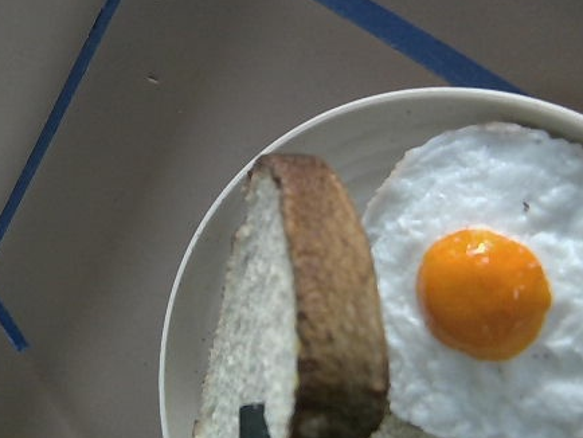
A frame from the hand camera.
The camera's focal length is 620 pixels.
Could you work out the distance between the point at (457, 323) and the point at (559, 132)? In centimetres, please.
5.9
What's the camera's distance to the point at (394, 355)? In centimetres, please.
19.4
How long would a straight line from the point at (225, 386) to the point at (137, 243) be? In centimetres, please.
12.8
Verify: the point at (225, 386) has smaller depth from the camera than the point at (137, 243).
Yes
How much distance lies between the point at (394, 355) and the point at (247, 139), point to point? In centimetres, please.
11.3
